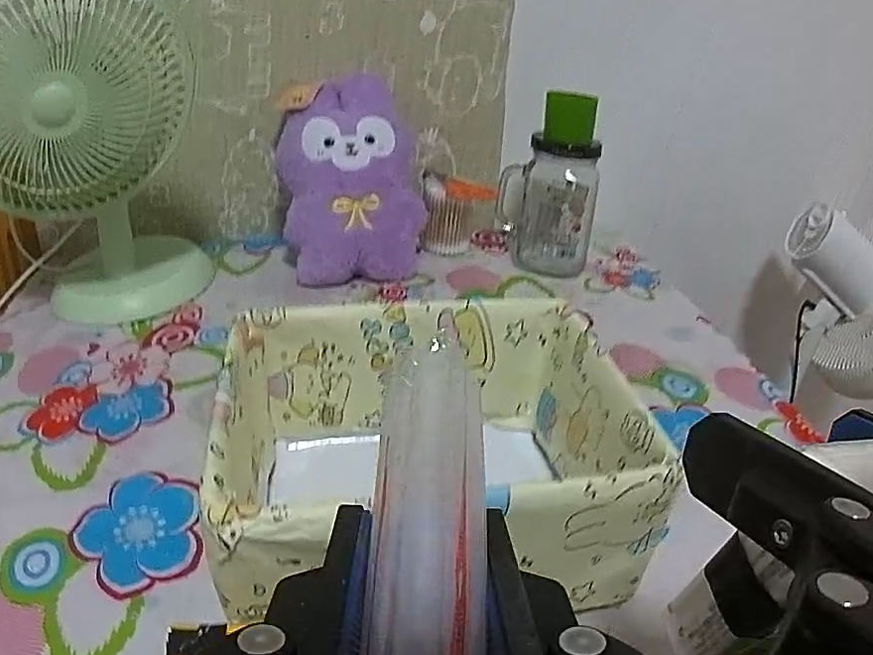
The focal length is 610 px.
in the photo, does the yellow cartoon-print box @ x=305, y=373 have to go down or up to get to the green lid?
Up.
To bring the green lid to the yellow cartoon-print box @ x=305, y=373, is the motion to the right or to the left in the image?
Left.
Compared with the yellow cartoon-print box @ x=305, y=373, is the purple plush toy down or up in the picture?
Up.
